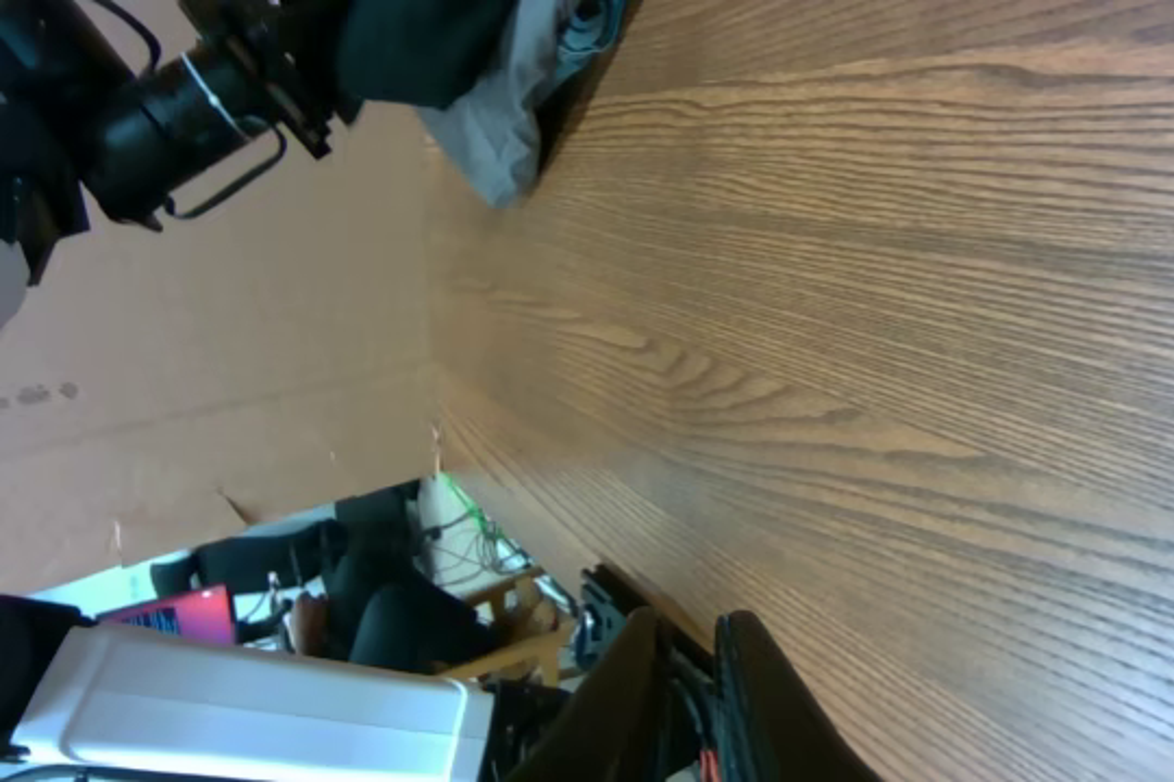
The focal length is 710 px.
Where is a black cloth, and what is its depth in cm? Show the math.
Location: (418, 44)
Edges: (338, 54), (492, 54)
Size in the image = 492 - 338 = 154 px
Actual size ~ 9.4 cm
Depth = focal length * actual size / size in the image = 710 * 9.4 / 154 = 43.3 cm
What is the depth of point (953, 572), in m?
0.32
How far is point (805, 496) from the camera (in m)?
0.39
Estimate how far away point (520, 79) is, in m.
0.46
